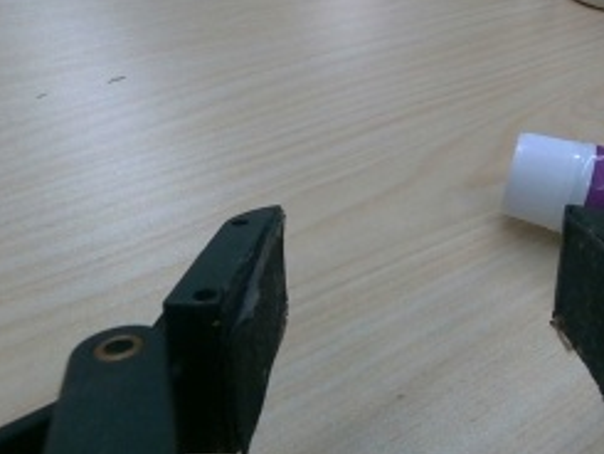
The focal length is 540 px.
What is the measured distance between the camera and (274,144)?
0.218 meters

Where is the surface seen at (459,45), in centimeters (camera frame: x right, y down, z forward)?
(8.5, -9.8, 27.6)

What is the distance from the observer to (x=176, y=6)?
0.333 m

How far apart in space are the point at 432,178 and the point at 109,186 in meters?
0.117

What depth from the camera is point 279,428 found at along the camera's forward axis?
0.429 feet

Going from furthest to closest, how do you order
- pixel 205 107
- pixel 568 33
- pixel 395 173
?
pixel 568 33 → pixel 205 107 → pixel 395 173

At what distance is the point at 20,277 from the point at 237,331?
4.86 inches

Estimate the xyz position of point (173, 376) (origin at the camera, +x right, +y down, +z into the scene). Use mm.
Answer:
(-16, 19, 72)

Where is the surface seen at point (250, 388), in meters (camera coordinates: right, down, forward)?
(-0.007, 0.023, 0.080)

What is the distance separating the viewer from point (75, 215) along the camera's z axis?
193mm

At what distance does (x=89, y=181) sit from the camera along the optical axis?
0.678 ft

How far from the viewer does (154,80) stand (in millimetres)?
262

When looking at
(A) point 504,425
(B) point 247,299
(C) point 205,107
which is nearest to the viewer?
(B) point 247,299

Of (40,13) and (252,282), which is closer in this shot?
(252,282)

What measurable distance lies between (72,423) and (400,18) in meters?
0.297

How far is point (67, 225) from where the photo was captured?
0.621 ft

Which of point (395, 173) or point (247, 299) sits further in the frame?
point (395, 173)

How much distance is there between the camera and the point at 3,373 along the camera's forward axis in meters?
0.149

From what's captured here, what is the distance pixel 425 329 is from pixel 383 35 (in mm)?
197

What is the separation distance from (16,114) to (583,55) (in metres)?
0.273

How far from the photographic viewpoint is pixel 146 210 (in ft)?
0.631

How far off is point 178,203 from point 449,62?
15.5 centimetres
